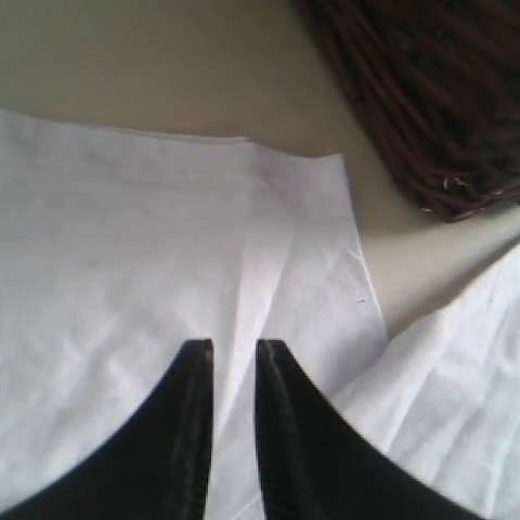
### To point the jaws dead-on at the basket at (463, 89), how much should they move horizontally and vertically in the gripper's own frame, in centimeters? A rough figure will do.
right 8 cm; up 5 cm

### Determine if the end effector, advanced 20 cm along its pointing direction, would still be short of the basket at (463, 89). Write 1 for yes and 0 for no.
0

